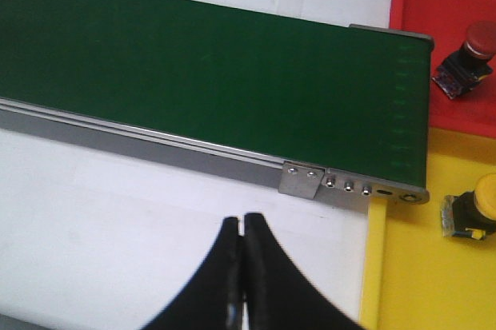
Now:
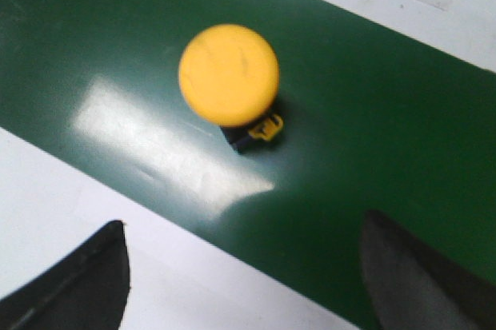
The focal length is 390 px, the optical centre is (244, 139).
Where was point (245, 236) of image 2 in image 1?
[199, 127]
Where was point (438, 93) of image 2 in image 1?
[292, 35]
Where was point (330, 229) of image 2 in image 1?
[249, 112]
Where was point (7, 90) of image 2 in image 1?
[28, 80]
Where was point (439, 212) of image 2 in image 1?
[308, 90]
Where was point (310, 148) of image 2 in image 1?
[228, 74]
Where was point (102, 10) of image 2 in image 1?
[87, 30]
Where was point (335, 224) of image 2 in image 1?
[252, 109]
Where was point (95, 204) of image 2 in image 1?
[89, 174]
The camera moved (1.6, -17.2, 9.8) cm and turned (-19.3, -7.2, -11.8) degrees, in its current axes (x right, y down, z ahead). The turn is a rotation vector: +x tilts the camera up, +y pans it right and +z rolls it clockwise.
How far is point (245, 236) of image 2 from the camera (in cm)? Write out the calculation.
In image 1: (199, 127)
Lens distortion: small
With the camera's turn undone = (199, 127) rotated by (19.3, 7.2, 11.8) degrees = (265, -15)
Parallax in y = -15 - 236 = -251 px
Pixels from centre = -15 - 139 = -154 px
Depth = (focal length * move down - pixels from centre * move ahead) / parallax = (390 * (-17.2) - (-154) * 9.8) / (-251) = (-6708 - (-1509.2)) / (-251) = -5198.8 / (-251) = 20.7 cm
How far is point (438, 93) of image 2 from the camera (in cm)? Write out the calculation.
In image 1: (292, 35)
Lens distortion: small
With the camera's turn undone = (292, 35) rotated by (19.3, 7.2, 11.8) degrees = (395, -110)
Parallax in y = -110 - 93 = -203 px
Pixels from centre = -110 - 139 = -249 px
Depth = (focal length * move down - pixels from centre * move ahead) / parallax = (390 * (-17.2) - (-249) * 9.8) / (-203) = (-6708 - (-2440.2)) / (-203) = -4267.8 / (-203) = 21.0 cm
